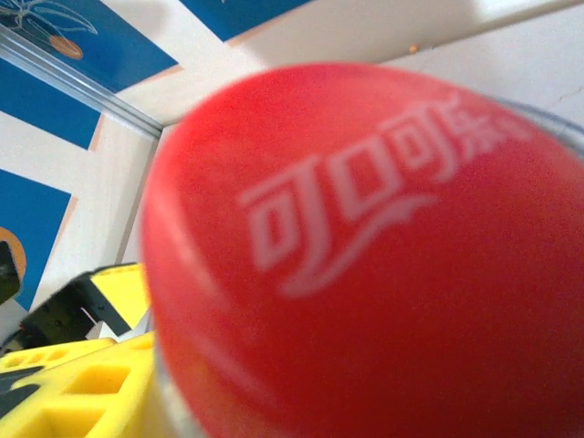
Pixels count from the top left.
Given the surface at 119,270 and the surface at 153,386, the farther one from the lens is the surface at 119,270.
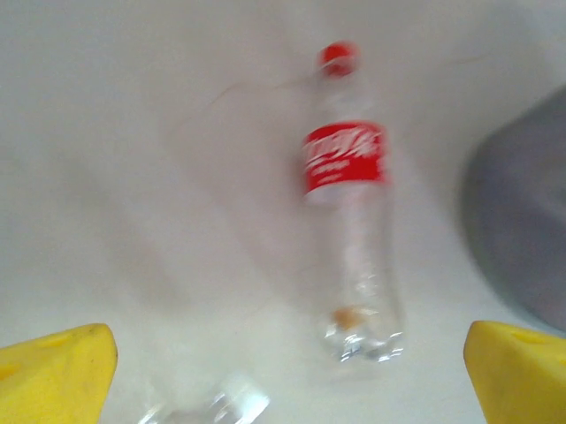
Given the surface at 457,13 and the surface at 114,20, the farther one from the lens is the surface at 457,13.
